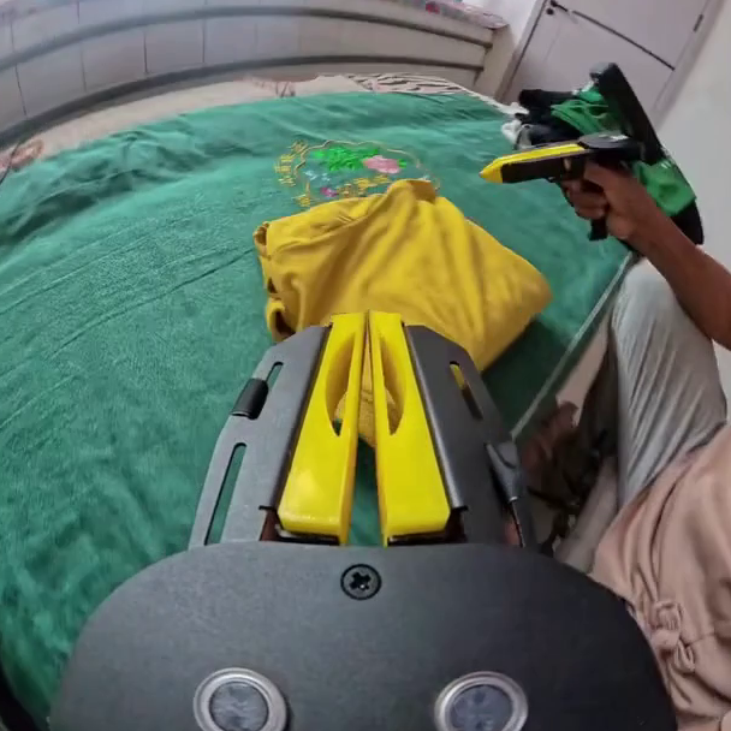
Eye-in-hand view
The distance from the camera to the surface at (x=374, y=31) exceeds that to the surface at (x=320, y=304) by 30.6 inches.
The surface at (x=152, y=266) lies at roughly 12.4 inches from the camera.
The surface at (x=381, y=120) and the surface at (x=423, y=211) are 16.2 inches apart.
Along the camera's viewing axis, the surface at (x=114, y=209) is 13.8 inches out.
In this image, the depth of the surface at (x=381, y=120) is roughly 23.6 inches.
From where the picture was taken, the surface at (x=492, y=374) is about 13.1 inches away.
In camera coordinates, the surface at (x=423, y=211) has a depth of 14.5 inches.
